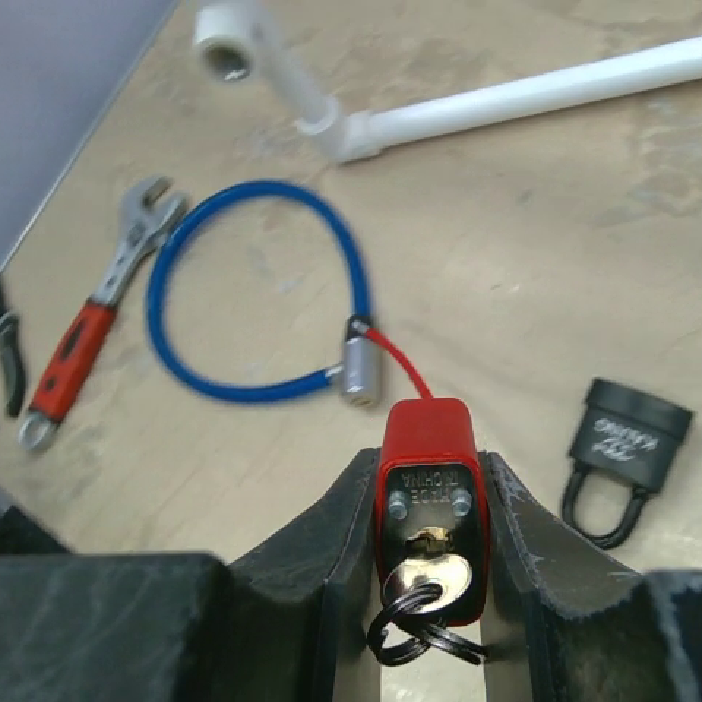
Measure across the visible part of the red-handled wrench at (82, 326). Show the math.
True span ≈ 25.3 cm
Edge pixels: (18, 439), (167, 180)
Span in pixels = √((167 - 18)² + (439 - 180)²) = 299 px
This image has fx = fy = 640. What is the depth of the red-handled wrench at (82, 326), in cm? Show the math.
Depth = focal length × true span / span in pixels = 640 × 25.3 / 299 = 54.2 cm
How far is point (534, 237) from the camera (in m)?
0.426
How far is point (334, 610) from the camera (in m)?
0.070
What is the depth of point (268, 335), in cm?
47.5
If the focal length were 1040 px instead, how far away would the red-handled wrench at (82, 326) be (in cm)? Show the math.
Depth = focal length × true span / span in pixels = 1040 × 25.3 / 299 = 88.0 cm
